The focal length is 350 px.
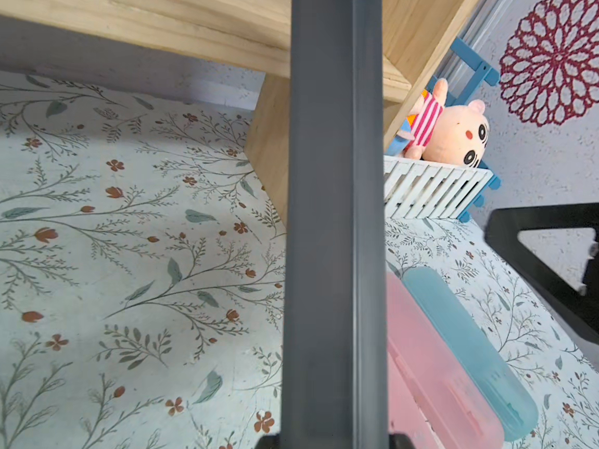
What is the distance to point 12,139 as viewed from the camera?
0.363m

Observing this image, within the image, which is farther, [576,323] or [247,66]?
[247,66]

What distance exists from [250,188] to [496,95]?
53.9 centimetres

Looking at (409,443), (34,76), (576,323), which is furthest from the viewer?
(34,76)

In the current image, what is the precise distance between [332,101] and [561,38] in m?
0.699

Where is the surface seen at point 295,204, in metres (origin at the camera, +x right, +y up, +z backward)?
(-0.001, 0.004, -0.090)

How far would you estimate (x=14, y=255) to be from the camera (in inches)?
11.47

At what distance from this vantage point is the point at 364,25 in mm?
101

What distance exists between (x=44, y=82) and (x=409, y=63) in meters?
0.392

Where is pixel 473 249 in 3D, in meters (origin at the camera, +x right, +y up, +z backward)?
(0.300, -0.041, -0.566)

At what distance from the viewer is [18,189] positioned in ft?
1.086

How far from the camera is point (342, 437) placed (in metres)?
0.073

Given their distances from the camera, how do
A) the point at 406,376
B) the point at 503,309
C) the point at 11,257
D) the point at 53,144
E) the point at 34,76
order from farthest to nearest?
1. the point at 503,309
2. the point at 34,76
3. the point at 53,144
4. the point at 406,376
5. the point at 11,257

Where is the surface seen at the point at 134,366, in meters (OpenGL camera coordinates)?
(-0.119, -0.098, -0.265)

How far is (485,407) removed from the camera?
0.338 m

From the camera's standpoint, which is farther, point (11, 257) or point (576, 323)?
point (11, 257)

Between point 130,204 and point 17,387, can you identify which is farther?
point 130,204

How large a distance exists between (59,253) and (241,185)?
0.195 m

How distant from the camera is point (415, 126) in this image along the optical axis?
0.500 metres

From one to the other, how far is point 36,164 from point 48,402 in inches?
8.31

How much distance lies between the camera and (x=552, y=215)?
0.148 m

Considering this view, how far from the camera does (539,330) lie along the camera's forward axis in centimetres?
49.2
